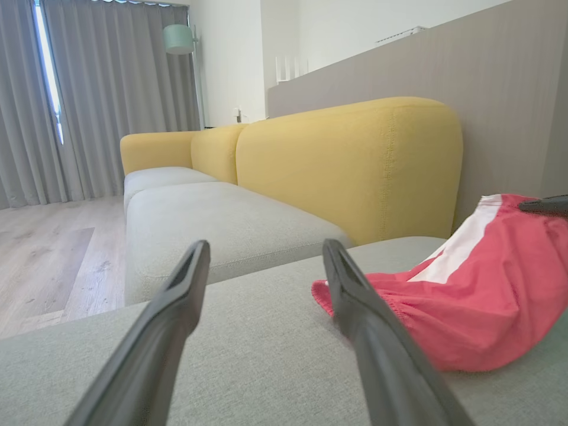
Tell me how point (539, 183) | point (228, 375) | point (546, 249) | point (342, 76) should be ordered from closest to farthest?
1. point (228, 375)
2. point (546, 249)
3. point (539, 183)
4. point (342, 76)

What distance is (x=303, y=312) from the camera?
0.342 metres

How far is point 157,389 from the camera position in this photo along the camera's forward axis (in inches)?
2.32

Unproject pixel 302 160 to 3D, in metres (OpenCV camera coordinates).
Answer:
(0.065, -0.185, 1.042)

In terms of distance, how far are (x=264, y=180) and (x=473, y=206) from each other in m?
0.819

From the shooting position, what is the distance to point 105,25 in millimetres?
2943

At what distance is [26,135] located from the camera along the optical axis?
2.758m

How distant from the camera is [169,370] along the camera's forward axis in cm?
6.4

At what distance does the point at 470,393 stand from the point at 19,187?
12.930 ft

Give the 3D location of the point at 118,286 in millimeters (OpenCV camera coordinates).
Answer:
(-721, 319, 1196)

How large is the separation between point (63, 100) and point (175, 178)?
219.6 cm

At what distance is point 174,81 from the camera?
3382mm

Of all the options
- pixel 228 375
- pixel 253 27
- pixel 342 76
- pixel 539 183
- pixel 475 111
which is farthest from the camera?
pixel 253 27

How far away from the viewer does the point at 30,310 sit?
1.011m

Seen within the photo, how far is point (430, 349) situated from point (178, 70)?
12.704 feet

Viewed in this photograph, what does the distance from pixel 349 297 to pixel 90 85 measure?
383.1cm

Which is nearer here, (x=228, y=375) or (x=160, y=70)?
(x=228, y=375)

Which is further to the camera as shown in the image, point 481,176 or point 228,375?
point 481,176

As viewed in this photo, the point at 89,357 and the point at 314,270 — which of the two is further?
the point at 314,270

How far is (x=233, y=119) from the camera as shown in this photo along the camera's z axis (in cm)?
249.9

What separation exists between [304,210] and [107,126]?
306.0 cm

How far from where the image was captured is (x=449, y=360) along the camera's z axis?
0.783 feet

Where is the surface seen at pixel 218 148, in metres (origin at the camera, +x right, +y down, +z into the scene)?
(-0.428, -0.423, 1.885)
